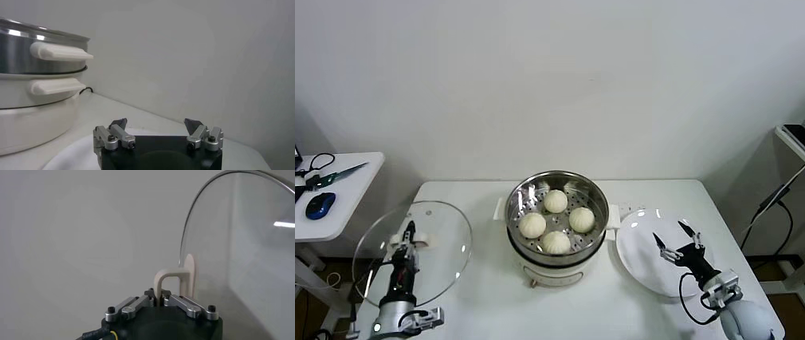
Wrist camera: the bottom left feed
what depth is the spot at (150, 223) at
583 mm.
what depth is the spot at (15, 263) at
676 mm.
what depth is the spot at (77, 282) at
680 mm.
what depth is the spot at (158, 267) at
628 mm.
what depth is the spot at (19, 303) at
734 mm.
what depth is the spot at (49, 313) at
733 mm.
